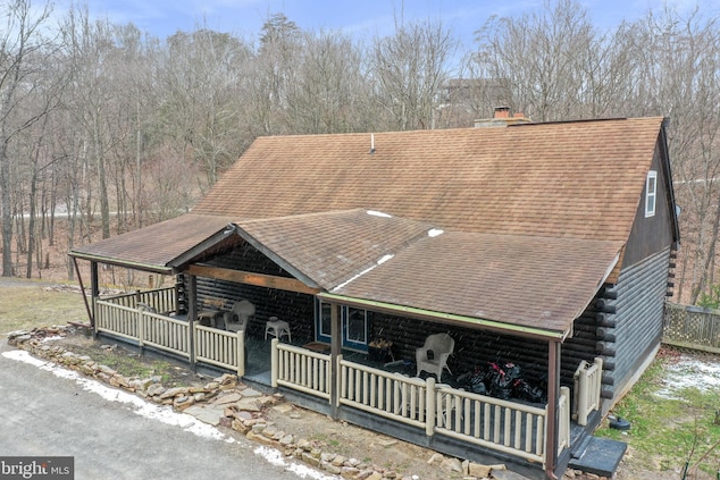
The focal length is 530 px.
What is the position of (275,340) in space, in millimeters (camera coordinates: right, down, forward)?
(-1570, 1876, 9879)

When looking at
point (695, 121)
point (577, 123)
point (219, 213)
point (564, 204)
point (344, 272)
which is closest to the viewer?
point (344, 272)

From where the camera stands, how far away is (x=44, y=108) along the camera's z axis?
87.6ft

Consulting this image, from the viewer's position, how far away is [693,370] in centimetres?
1273

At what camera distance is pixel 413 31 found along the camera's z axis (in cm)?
2824

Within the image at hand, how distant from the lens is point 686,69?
2240 centimetres

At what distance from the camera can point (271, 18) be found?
38.8 m

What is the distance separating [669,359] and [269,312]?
10237mm

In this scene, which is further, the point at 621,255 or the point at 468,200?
the point at 468,200

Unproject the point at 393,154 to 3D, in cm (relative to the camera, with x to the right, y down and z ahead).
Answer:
(94, -238, 1488)

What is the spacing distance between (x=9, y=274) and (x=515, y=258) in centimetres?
2415

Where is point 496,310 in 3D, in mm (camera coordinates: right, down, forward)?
(1889, 972, 7356)

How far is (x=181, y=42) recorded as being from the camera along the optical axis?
35.5 meters

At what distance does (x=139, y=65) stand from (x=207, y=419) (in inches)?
1257

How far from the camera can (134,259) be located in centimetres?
1167

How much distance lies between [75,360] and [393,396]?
7.21m

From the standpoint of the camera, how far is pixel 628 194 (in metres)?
10.2

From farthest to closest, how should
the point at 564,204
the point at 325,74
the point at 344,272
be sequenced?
the point at 325,74
the point at 564,204
the point at 344,272

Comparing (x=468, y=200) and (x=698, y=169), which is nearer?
(x=468, y=200)

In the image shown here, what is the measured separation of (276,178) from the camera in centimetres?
1579

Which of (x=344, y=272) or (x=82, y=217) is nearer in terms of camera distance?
(x=344, y=272)

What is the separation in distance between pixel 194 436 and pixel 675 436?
26.4 feet

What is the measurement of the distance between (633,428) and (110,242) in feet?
40.0
